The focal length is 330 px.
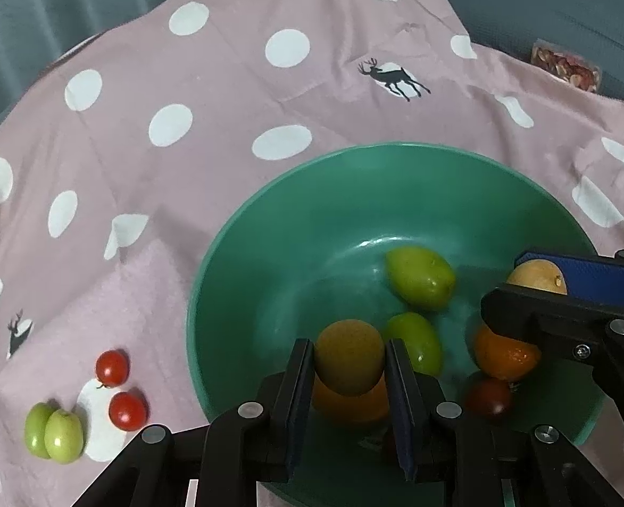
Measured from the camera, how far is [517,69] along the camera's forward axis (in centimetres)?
40.1

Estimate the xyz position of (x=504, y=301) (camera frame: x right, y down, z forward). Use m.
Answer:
(0.060, 0.015, 0.090)

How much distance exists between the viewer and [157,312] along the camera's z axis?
0.224 m

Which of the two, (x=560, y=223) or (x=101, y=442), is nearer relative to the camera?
(x=560, y=223)

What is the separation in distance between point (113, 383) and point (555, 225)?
31.7 cm

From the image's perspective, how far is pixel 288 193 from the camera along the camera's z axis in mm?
199

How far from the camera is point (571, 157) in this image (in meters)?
0.284

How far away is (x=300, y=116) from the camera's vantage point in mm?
383

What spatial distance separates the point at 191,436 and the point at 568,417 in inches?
5.50

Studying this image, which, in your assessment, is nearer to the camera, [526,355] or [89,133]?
[526,355]

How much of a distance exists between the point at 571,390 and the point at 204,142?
1.415ft

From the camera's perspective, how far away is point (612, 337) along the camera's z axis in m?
0.054

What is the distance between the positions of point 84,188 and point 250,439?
452 millimetres

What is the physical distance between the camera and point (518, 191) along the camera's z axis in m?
0.164

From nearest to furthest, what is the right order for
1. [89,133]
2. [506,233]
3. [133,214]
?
1. [506,233]
2. [133,214]
3. [89,133]

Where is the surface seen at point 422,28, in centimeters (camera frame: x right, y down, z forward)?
(16.5, -36.4, 41.4)

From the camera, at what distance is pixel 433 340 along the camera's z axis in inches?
6.41

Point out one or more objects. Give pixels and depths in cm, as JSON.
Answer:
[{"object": "green bowl", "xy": [226, 273], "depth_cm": 17.6}]
